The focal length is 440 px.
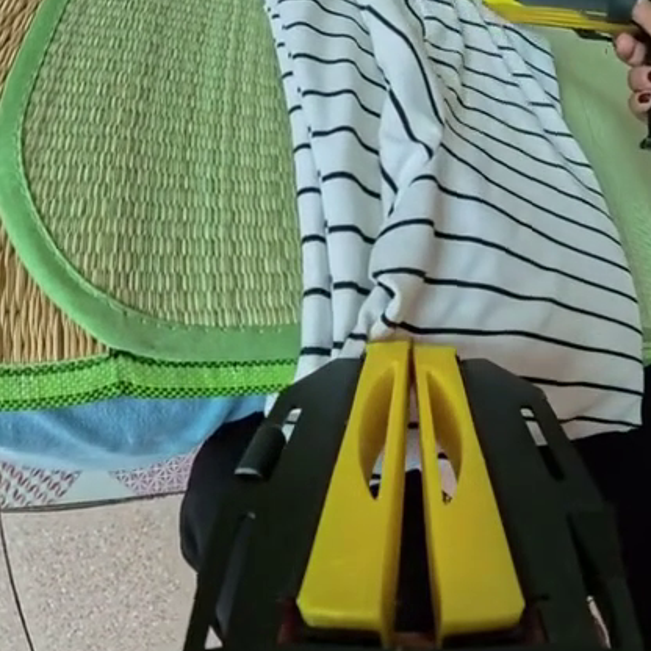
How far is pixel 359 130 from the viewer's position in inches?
7.89

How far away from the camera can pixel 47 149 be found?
0.162 metres

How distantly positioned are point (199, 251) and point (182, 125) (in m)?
0.064

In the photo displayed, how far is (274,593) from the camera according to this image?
0.205 ft

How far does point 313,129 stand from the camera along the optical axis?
19.2 cm

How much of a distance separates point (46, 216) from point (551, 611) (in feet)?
0.650

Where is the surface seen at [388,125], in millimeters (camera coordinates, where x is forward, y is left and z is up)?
(209, -29, 101)

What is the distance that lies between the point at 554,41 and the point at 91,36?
0.475 metres

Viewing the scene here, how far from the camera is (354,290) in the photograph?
17.0cm

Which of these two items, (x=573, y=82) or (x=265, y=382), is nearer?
(x=265, y=382)

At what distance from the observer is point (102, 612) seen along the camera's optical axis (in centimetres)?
55.8

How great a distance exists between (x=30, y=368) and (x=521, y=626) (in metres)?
0.168

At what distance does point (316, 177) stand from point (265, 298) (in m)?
0.056

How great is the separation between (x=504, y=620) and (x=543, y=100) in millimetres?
383

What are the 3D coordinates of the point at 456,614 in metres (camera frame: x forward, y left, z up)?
(0.055, -0.018, -0.044)

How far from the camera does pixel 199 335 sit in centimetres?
17.4

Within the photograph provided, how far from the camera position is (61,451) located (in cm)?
18.1

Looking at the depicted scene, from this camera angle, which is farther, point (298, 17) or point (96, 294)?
point (298, 17)

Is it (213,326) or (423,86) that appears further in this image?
(423,86)

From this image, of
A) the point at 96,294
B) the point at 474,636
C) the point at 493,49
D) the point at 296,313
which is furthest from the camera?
the point at 493,49

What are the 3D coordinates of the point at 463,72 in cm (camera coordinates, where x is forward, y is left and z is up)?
(26.8, -8.8, 17.7)

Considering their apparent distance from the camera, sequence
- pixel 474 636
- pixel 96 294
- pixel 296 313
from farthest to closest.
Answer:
pixel 296 313 → pixel 96 294 → pixel 474 636

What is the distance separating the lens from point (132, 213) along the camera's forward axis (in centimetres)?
17.2
